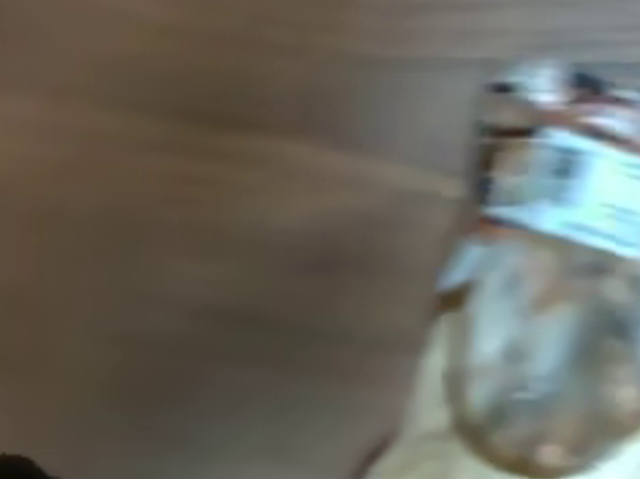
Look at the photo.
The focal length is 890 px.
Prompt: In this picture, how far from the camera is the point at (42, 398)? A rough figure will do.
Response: about 389 mm

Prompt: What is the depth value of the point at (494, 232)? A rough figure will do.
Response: about 349 mm

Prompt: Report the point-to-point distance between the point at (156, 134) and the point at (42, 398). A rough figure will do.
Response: about 120 mm

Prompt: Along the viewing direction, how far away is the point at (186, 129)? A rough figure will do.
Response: about 370 mm

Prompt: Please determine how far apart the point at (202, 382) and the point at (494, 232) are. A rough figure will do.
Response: about 137 mm

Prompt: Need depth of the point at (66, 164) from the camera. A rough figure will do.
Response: about 376 mm

